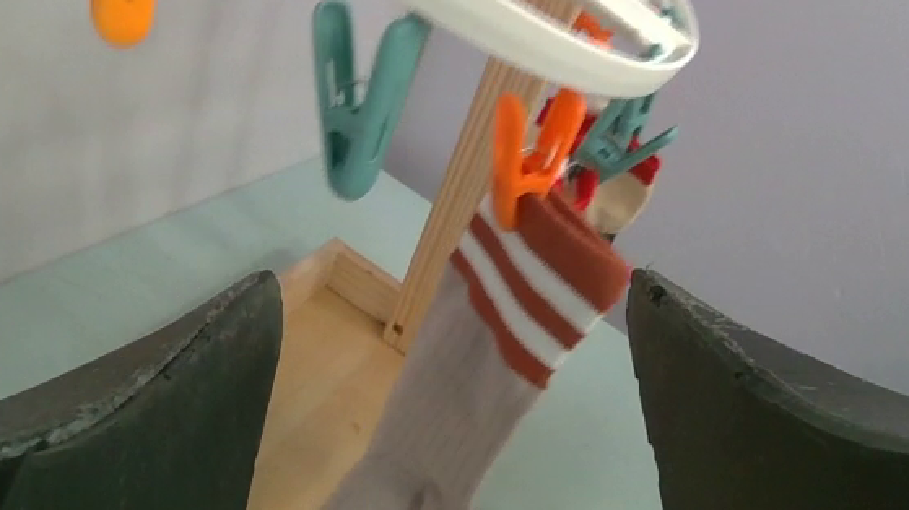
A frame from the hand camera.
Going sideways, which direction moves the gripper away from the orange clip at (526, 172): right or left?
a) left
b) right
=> a
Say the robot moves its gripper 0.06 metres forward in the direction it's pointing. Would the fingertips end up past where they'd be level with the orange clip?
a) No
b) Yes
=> a
